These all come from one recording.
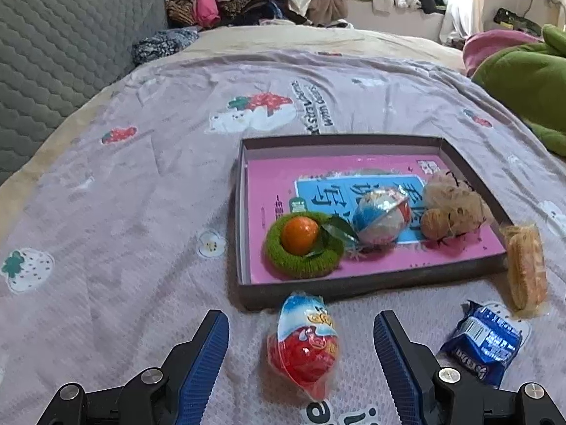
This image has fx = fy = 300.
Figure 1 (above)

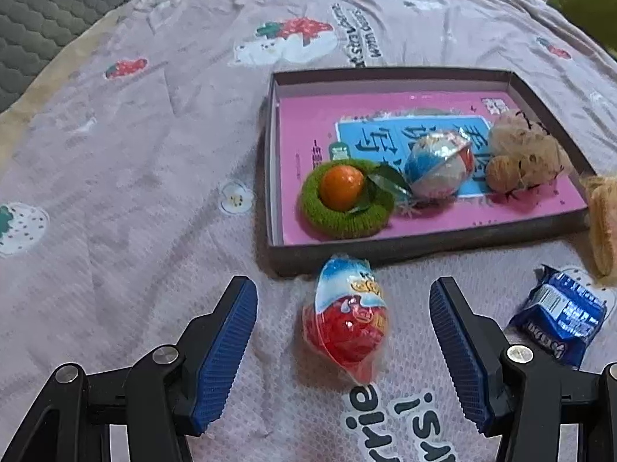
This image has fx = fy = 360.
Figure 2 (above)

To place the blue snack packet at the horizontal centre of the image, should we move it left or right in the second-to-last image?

Left.

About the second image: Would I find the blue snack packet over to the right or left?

Right.

